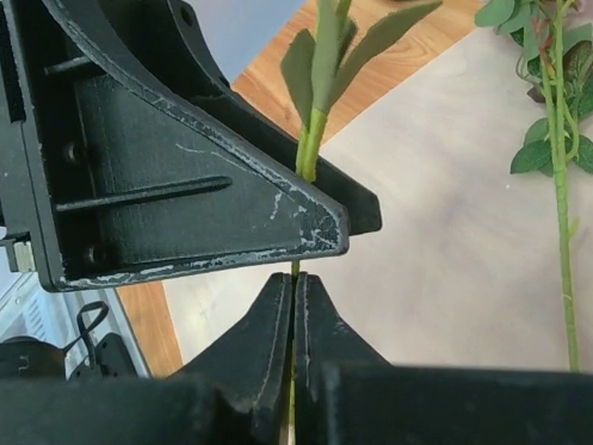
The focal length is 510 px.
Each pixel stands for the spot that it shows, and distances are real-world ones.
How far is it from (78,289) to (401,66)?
379mm

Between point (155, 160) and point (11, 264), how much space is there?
2.10 inches

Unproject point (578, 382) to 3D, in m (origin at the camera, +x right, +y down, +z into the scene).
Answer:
(0.019, 0.011, 0.034)

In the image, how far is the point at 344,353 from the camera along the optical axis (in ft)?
0.284

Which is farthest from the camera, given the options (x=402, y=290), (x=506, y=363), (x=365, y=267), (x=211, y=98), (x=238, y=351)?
(x=365, y=267)

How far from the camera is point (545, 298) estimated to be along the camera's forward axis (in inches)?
12.04

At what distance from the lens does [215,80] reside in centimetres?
18.5

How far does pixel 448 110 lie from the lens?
1.324 feet

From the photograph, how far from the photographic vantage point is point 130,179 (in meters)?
0.149

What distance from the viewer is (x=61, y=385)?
33mm

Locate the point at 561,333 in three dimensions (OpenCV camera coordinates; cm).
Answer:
(15.3, 6.4, 29.4)

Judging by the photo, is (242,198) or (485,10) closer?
(242,198)

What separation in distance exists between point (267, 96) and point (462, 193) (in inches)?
10.05

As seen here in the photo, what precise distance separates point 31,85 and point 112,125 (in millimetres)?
23

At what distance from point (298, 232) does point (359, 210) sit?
0.038 m

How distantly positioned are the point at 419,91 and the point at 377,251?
5.65 inches

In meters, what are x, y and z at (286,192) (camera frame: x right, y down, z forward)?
(-0.003, -0.008, 0.136)

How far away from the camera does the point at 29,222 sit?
0.475 feet

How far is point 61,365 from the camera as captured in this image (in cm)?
37.6

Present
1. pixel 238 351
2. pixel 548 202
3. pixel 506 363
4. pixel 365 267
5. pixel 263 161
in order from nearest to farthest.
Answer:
pixel 238 351 → pixel 263 161 → pixel 506 363 → pixel 548 202 → pixel 365 267

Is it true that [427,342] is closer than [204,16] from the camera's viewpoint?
Yes

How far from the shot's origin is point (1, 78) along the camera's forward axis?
0.478ft

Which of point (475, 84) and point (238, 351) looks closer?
point (238, 351)
